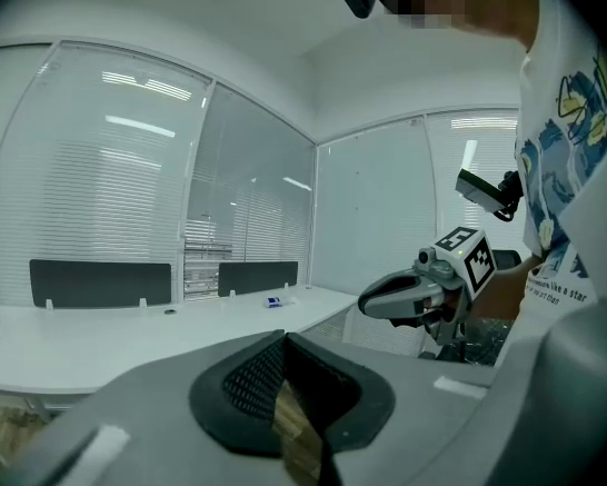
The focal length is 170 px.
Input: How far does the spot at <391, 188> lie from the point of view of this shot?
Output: Depth: 1.34 metres.
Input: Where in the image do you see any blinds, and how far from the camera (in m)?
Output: <202, 268>, 0.95 metres
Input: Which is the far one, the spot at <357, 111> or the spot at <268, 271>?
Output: That's the spot at <357, 111>.
